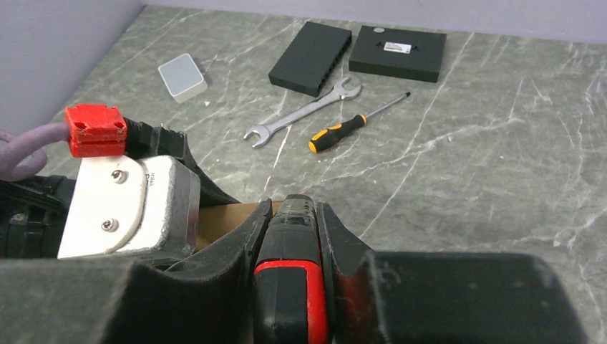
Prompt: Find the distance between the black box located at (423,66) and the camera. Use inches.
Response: Depth: 21.0 in.

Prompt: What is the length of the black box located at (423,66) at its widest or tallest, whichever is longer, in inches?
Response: Maybe 6.2 in.

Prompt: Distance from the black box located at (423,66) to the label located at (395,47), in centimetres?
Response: The distance is about 6.6 cm.

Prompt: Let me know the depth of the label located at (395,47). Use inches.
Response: Roughly 22.1 in from the viewpoint.

